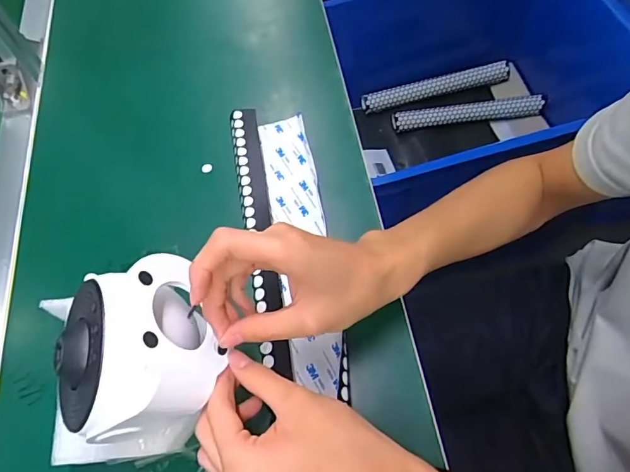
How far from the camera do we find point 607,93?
912 mm

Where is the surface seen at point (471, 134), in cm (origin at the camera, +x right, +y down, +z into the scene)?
(33.7, -21.8, 97.7)

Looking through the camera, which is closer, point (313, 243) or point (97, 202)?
point (313, 243)

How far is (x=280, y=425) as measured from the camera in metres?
0.260

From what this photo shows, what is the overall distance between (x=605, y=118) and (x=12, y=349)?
54.2cm

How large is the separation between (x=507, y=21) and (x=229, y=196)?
735 millimetres

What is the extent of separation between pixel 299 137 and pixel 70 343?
282 mm

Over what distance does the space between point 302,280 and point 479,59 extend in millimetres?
910

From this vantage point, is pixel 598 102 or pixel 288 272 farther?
pixel 598 102

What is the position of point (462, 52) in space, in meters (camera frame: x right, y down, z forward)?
(0.328, -0.409, 1.015)

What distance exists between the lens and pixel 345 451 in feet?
0.831

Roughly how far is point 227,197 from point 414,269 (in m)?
0.461

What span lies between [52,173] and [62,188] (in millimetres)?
24

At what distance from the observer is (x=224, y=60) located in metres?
0.584

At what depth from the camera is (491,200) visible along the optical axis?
0.398 meters

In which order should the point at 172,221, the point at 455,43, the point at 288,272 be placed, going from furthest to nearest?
1. the point at 455,43
2. the point at 172,221
3. the point at 288,272

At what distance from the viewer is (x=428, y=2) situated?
1005 millimetres

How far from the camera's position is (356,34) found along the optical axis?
3.340 ft

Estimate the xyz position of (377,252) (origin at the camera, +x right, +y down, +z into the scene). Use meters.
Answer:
(0.045, 0.012, 0.331)

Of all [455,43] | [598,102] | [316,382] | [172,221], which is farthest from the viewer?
[455,43]

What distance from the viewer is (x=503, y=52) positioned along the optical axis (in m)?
1.011

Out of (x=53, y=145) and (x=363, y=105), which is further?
(x=363, y=105)

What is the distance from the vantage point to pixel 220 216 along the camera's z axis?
751 mm
